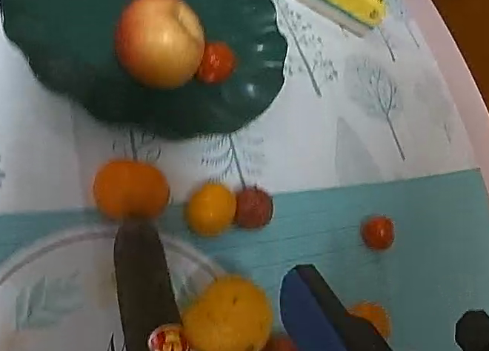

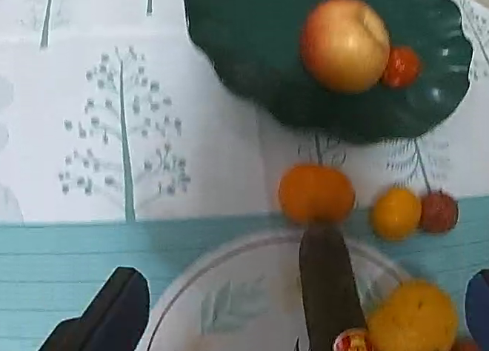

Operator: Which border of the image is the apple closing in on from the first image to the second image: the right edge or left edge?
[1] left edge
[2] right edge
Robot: 2
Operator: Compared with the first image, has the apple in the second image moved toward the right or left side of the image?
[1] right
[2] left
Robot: 1
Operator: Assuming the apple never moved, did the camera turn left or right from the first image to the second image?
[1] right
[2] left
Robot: 2
